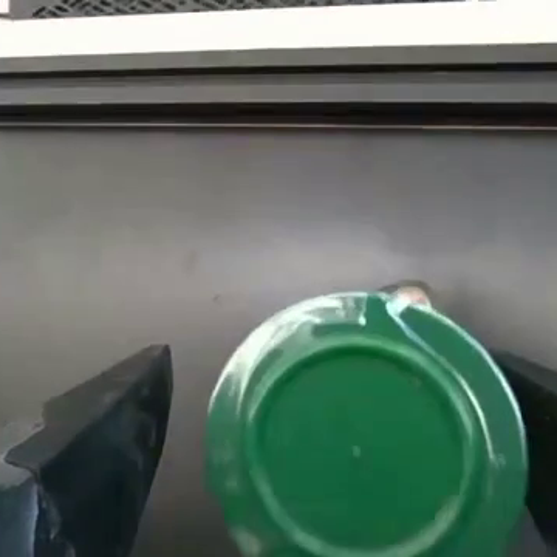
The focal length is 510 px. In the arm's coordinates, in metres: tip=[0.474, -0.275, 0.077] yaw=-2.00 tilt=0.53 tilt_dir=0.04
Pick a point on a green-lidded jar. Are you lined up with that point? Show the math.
Green-lidded jar: pixel (364, 433)
Spot straight below the gripper: (332, 368)
Gap right in the image ≈ 0.010 m
Gap up in the image ≈ -0.007 m
Image right, in the arm's axes = (cos(yaw), sin(yaw)) = (cos(-2.00), sin(-2.00)) = (-0.416, -0.909)
Image up, in the arm's axes = (-sin(yaw), cos(yaw)) = (0.909, -0.416)
Move = gap right × image right + gap up × image up = 0.010 × (-0.416, -0.909) + (-0.007) × (0.909, -0.416) = (-0.011, -0.006) m
Goal = tip + move = (0.474, -0.275) + (-0.011, -0.006) = (0.463, -0.281) m
Distance to move = √((-0.011)² + (-0.006)²) = 0.013 m
Lined up (within 0.02 m)? 0.013 < 0.02, so yes
